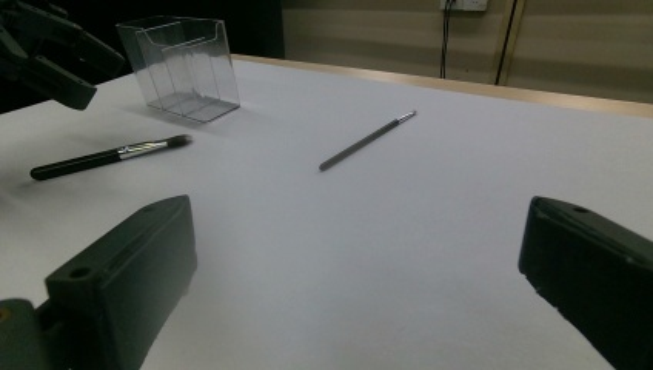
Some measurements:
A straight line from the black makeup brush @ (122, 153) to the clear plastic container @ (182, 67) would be 108 mm long.
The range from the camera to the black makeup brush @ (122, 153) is 326 mm.
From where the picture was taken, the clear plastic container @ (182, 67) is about 351 mm away.
